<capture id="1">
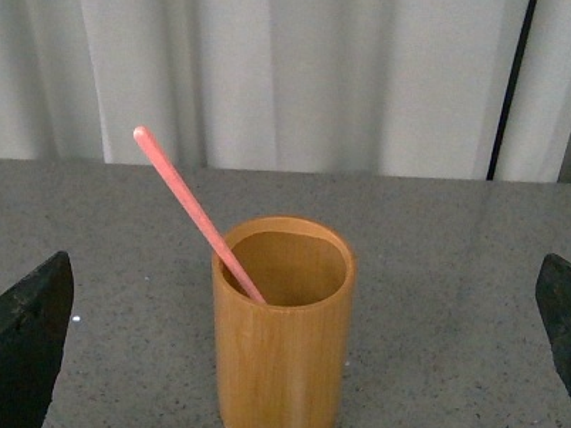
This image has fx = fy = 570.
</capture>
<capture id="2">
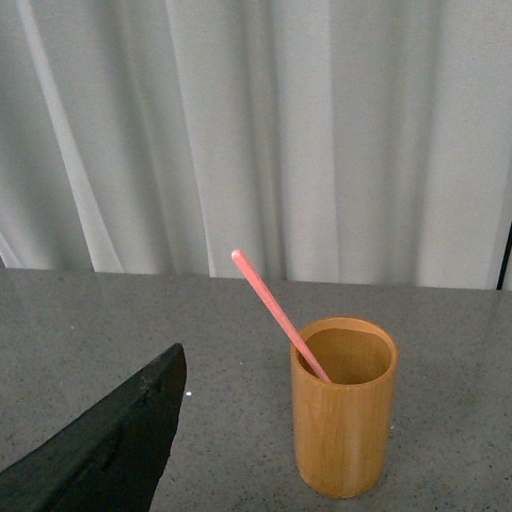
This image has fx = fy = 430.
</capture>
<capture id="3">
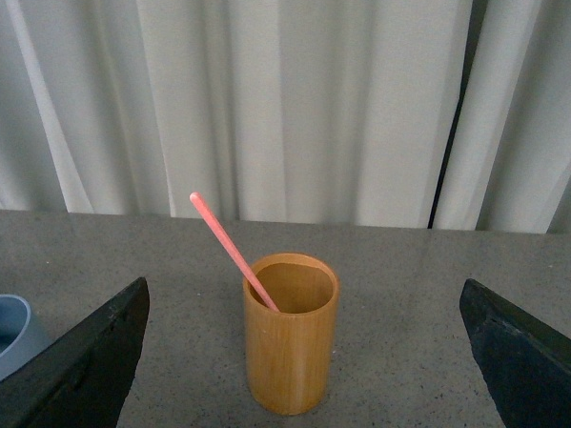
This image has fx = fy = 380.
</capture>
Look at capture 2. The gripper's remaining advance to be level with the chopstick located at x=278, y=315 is 6.7 inches.
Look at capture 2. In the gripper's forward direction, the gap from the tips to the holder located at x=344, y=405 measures 5.2 inches.
